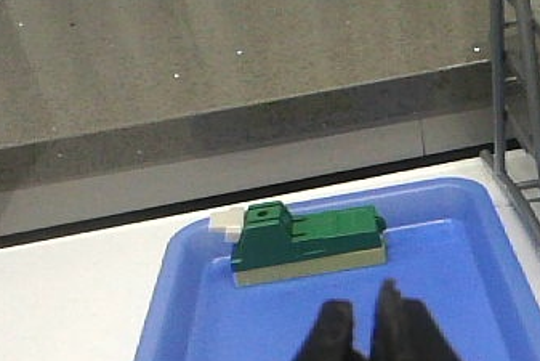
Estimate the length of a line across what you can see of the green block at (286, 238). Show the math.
Actual size ≈ 11.7 cm
Edges: (234, 247), (384, 222)
Size in pixels = √((384 - 234)² + (247 - 222)²) = 152 px
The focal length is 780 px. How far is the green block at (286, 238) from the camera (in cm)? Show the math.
Depth = focal length · actual size / size in pixels = 780 · 11.7 / 152 = 60.0 cm
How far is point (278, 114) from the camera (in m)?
0.71
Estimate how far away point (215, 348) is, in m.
0.55
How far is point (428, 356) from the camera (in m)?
0.10
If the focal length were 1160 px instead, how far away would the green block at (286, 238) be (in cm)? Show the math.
Depth = focal length · actual size / size in pixels = 1160 · 11.7 / 152 = 89.3 cm
